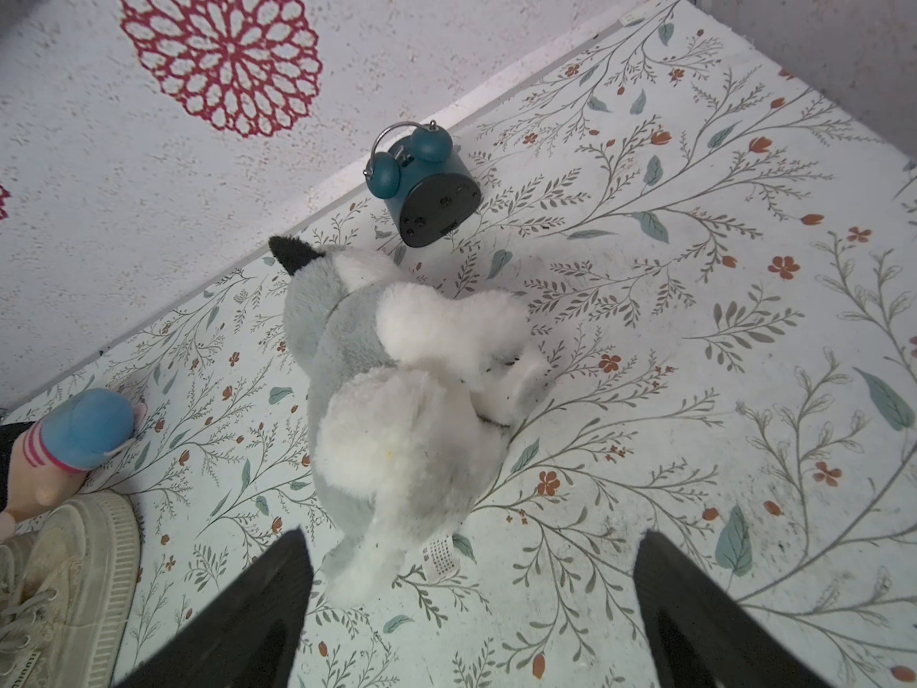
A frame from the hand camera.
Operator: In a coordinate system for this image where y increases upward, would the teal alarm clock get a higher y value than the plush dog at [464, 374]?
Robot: yes
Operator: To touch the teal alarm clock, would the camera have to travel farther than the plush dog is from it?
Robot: yes
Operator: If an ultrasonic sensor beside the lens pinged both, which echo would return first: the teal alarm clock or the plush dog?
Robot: the plush dog
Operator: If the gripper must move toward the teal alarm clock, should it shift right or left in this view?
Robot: left
